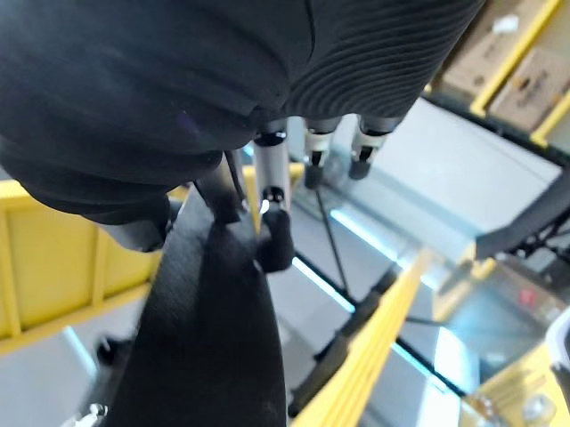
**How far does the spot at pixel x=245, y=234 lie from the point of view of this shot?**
4.4 in

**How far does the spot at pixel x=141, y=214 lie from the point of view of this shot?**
3.5 in

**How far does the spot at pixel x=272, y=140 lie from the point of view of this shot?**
4.1 in

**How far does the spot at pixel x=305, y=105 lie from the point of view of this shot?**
3.4 in

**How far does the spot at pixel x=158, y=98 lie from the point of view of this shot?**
2.0 in

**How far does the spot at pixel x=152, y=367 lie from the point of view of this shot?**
2.5 in

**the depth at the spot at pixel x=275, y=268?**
4.3 in

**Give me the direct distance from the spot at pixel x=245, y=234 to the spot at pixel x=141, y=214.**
1.6 in

